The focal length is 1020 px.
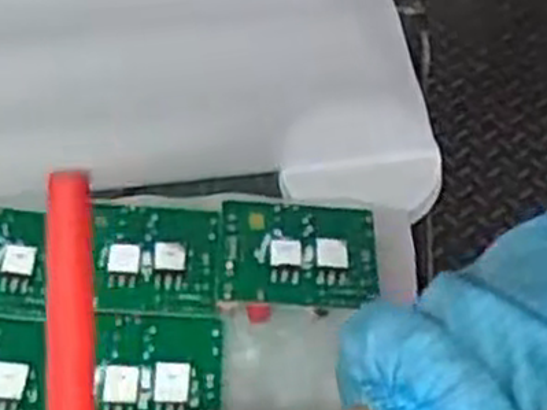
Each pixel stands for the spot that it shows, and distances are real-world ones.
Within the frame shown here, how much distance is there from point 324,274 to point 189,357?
0.080 metres

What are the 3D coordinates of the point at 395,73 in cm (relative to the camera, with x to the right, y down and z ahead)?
(8.2, -8.8, 68.0)

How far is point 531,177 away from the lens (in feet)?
3.319

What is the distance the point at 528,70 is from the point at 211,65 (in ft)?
4.078

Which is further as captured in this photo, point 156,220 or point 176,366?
point 156,220

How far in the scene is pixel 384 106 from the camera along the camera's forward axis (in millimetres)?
652

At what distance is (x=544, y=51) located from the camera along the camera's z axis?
6.096 ft

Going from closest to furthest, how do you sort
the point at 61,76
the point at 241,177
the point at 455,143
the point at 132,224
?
the point at 132,224 → the point at 241,177 → the point at 61,76 → the point at 455,143

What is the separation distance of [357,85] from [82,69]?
188mm

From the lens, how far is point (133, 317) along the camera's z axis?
520mm

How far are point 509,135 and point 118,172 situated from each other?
54.5cm

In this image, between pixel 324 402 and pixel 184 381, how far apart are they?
0.240 ft

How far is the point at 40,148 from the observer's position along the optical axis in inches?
25.07

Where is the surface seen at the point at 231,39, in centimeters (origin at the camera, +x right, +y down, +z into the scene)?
(-3.0, -11.6, 71.0)

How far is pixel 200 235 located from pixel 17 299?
0.103 m

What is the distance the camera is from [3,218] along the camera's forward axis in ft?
1.865

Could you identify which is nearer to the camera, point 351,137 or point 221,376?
point 221,376

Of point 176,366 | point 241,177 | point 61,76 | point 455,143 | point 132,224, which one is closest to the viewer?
point 176,366

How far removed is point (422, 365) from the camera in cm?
34.0

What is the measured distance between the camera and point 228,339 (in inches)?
20.61

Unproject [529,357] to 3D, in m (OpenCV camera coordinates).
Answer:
(0.086, 0.051, 0.341)

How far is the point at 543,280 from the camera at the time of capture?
0.365 metres
